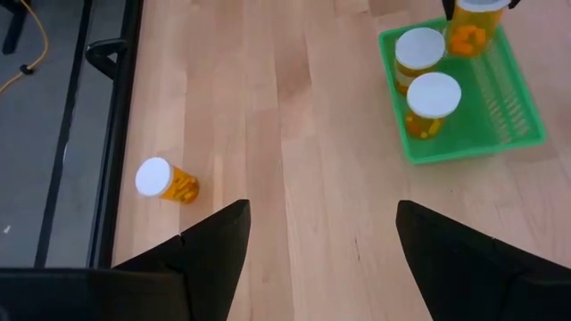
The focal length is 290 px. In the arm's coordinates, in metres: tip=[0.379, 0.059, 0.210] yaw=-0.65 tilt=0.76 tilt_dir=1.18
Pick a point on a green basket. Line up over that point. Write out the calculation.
Green basket: at (494, 125)
Spot straight below the gripper: (347, 255)
Gap right in the image ≈ 0.163 m
Gap up in the image ≈ 0.126 m
Image right, in the arm's axes = (cos(yaw), sin(yaw)) = (cos(-0.65), sin(-0.65)) = (0.796, -0.605)
Image up, in the arm's axes = (-sin(yaw), cos(yaw)) = (0.605, 0.796)
Move = gap right · image right + gap up · image up = 0.163 · (0.796, -0.605) + 0.126 · (0.605, 0.796) = (0.206, 0.002) m
New position = tip + move = (0.379, 0.059) + (0.206, 0.002) = (0.585, 0.061) m
Length of the move = √(0.206² + 0.002²) = 0.206 m
Lined up before the move (within 0.02 m)? 0.206 ≥ 0.02, so no
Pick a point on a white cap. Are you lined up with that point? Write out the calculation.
White cap: at (434, 92)
Spot straight below the gripper: (347, 255)
Gap right in the image ≈ 0.096 m
Gap up in the image ≈ 0.138 m
Image right, in the arm's axes = (cos(yaw), sin(yaw)) = (cos(-0.65), sin(-0.65)) = (0.796, -0.605)
Image up, in the arm's axes = (-sin(yaw), cos(yaw)) = (0.605, 0.796)
Move = gap right · image right + gap up · image up = 0.096 · (0.796, -0.605) + 0.138 · (0.605, 0.796) = (0.160, 0.052) m
New position = tip + move = (0.379, 0.059) + (0.160, 0.052) = (0.539, 0.111) m
Length of the move = √(0.160² + 0.052²) = 0.168 m
Lined up (within 0.02 m)? 0.168 ≥ 0.02, so no
